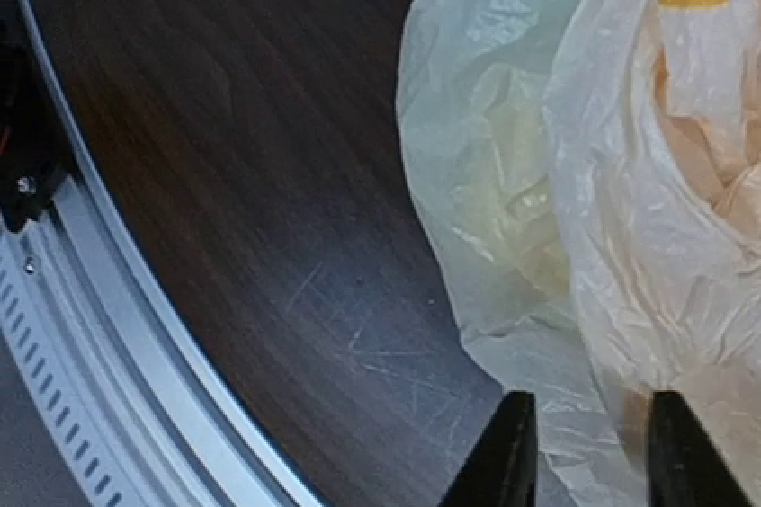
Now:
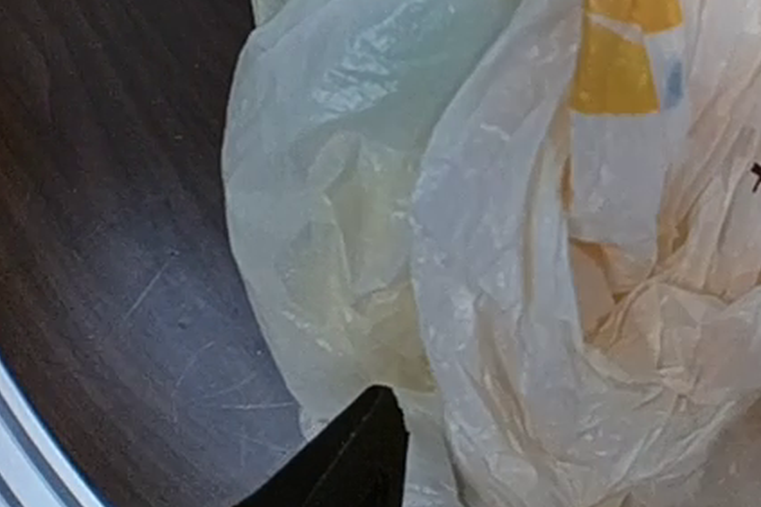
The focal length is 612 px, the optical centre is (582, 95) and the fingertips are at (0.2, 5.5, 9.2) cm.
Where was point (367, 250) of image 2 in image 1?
[518, 159]
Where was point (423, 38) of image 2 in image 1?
out of view
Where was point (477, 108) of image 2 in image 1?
[595, 18]
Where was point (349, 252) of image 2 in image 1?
[503, 162]
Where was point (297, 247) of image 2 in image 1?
[461, 164]
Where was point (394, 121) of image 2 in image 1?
[537, 50]
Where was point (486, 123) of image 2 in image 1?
[602, 28]
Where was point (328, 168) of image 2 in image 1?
[484, 95]
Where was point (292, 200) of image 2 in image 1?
[456, 125]
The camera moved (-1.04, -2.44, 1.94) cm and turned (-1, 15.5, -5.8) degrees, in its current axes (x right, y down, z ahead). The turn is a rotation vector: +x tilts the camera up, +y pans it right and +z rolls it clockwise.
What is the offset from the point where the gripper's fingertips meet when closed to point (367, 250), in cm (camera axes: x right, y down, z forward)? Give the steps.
Match in image 1: (518, 159)
Lens distortion: too large to triangulate
Depth by eye ≈ 13.7 cm
Right of the camera ≈ -5.1 cm
Down from the camera ≈ 3.7 cm
From the fingertips = (right, down, depth) − fingertips = (-5.1, 3.7, 13.7) − (0.2, 5.5, 9.2) = (-5.3, -1.8, 4.5) cm
Between the fingers? no
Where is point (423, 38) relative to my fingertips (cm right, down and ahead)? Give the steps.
Match in image 1: out of view, so can't triangulate
Depth by eye ≈ 12.9 cm
Right of the camera = (x − centre x) × depth ÷ focal length = (423 − 582) × 12.9 ÷ 612 = -3.4 cm
Down from the camera = (y − centre y) × depth ÷ focal length = (38 − 95) × 12.9 ÷ 612 = -1.2 cm
From the fingertips = (right, down, depth) − fingertips = (-3.4, -1.2, 12.9) − (0.2, 5.5, 9.2) = (-3.6, -6.7, 3.7) cm
Between the fingers? no
